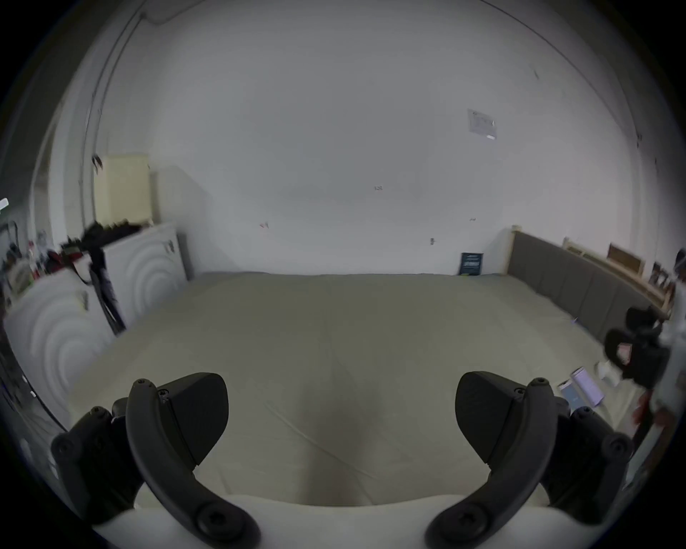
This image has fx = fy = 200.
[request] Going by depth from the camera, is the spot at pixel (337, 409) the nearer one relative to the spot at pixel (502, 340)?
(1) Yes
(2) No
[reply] (1) Yes
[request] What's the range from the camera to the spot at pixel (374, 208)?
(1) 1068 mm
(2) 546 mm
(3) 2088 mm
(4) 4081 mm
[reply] (1) 1068 mm
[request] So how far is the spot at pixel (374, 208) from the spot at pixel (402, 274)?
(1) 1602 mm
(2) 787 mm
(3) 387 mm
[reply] (3) 387 mm
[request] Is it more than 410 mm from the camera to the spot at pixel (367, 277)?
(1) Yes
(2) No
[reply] (1) Yes
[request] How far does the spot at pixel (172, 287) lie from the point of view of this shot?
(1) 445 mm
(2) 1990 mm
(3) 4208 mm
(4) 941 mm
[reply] (4) 941 mm
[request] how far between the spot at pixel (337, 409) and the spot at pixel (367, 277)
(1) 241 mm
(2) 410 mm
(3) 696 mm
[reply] (3) 696 mm
